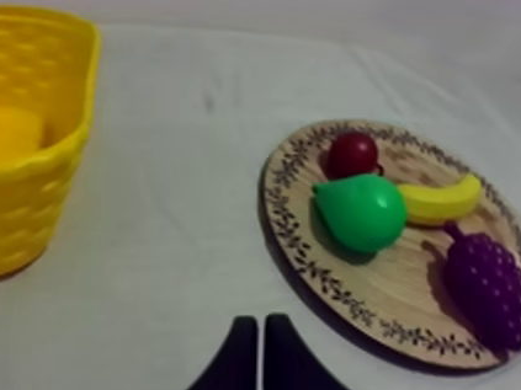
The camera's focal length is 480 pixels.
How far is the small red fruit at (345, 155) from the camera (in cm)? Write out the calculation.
Physical size ≈ 5.0 cm
Edges: (328, 155), (377, 155)
Apparent size = 377 - 328 = 49 px
Distance from the camera = focal length · physical size / apparent size = 480 · 5.0 / 49 = 49.0 cm
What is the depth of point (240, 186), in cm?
43.8
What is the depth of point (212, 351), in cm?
32.1
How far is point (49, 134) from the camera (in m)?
0.410
